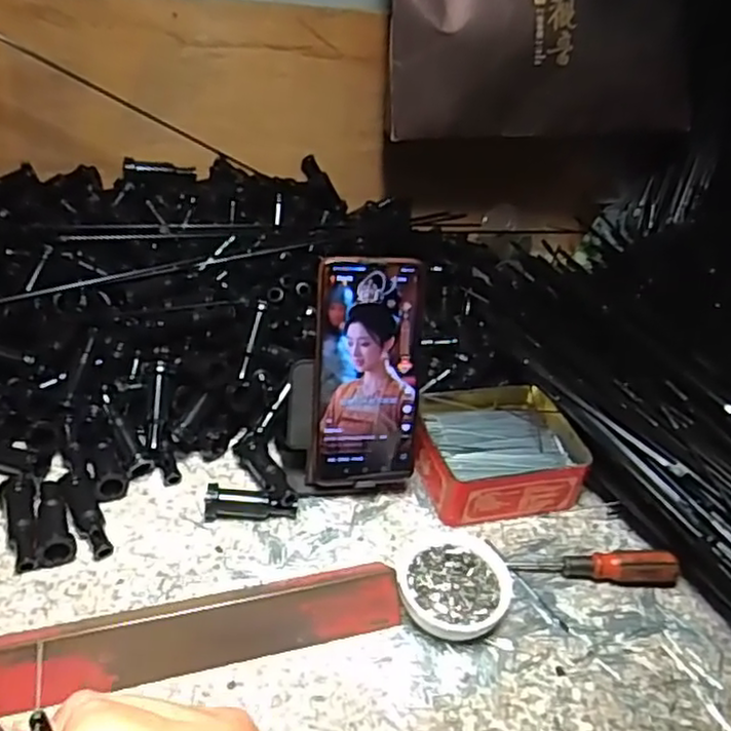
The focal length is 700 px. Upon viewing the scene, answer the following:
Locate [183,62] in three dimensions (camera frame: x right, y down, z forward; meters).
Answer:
(-0.165, -0.275, 0.634)

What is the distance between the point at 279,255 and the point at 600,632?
40.0cm

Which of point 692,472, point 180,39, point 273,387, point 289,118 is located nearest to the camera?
point 692,472

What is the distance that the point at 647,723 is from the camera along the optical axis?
0.427 metres

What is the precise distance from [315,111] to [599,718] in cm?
57.0

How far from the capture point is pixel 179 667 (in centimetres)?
41.5

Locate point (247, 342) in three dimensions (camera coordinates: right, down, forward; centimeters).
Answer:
(-9.6, -1.9, 57.1)

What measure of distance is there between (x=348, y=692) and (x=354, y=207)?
492 mm

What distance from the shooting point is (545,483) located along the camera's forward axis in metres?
0.536

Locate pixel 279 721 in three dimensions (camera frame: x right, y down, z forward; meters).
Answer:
(-0.049, 0.203, 0.400)

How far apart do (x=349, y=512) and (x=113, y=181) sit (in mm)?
398

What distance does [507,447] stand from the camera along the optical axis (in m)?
0.574

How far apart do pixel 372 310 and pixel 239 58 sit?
30.9 cm

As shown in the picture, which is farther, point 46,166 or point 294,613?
point 46,166

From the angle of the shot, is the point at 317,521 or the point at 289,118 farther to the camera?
the point at 289,118

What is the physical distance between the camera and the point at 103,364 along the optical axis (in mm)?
568

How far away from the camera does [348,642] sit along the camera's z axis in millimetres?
442

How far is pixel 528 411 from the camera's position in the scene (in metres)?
0.615

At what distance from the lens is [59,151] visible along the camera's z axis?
2.144ft

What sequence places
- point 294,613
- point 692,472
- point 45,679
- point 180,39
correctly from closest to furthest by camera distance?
point 45,679, point 294,613, point 692,472, point 180,39

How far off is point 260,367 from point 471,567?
0.743 ft

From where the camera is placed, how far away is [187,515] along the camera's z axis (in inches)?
20.00
